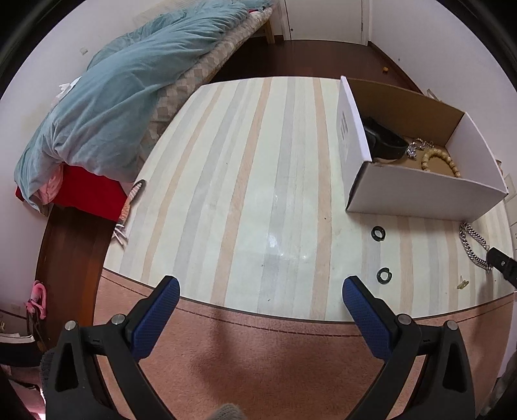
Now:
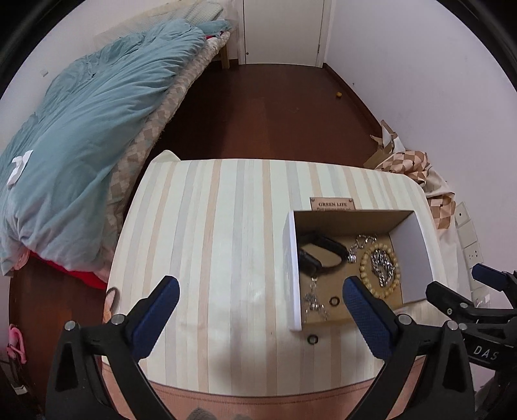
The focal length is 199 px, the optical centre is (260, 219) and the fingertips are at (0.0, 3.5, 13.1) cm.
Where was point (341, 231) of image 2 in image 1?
[398, 129]
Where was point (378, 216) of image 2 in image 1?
[434, 109]
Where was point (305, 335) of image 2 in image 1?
[369, 226]
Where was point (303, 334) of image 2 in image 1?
[366, 224]
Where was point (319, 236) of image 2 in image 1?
[377, 122]
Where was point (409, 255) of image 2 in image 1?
[470, 160]
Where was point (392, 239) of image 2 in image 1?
[449, 151]
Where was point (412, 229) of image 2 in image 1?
[469, 133]
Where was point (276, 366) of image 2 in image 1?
[329, 267]
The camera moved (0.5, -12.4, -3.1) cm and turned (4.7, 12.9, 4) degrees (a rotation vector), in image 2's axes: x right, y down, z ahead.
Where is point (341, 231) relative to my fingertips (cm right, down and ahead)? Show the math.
Same point in image 1: (398, 129)
Lens distortion: too large to triangulate
Depth ~ 24.5 cm
Right of the camera ~ 10.6 cm
Down from the camera ~ 1.6 cm
Offset = (right, down, depth) - fingertips = (10.6, 1.6, 24.5) - (0.0, 3.5, 13.1) = (10.6, -1.9, 11.4) cm
Between the fingers? no
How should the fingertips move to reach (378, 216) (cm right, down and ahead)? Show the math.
Same point in image 1: (434, 109)
Lens distortion: too large to triangulate
Depth ~ 21.5 cm
Right of the camera ~ 14.7 cm
Down from the camera ~ -0.4 cm
Offset = (right, down, depth) - fingertips = (14.7, -0.4, 21.5) - (0.0, 3.5, 13.1) = (14.7, -3.9, 8.4) cm
Between the fingers? no
